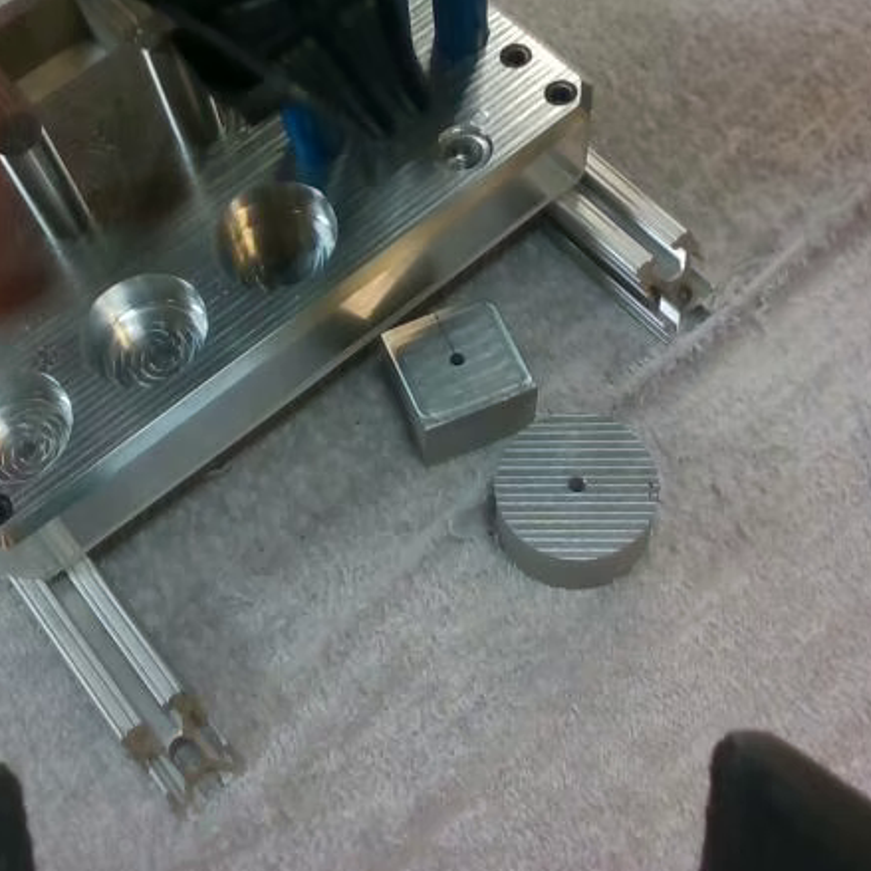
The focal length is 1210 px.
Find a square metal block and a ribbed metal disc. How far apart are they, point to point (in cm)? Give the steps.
Square metal block: at (465, 381), depth ≈ 39.0 cm
Ribbed metal disc: at (576, 479), depth ≈ 37.3 cm
Offset in the image plane ≈ 4.5 cm
Depth offset = 39.0 - 37.3 = 1.7 cm
Total distance = √(offset in the image plane² + depth offset²) = √(4.5² + 1.7²) = 4.8 cm
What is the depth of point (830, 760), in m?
0.354
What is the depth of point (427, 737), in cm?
37.4
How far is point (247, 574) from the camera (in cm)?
40.5
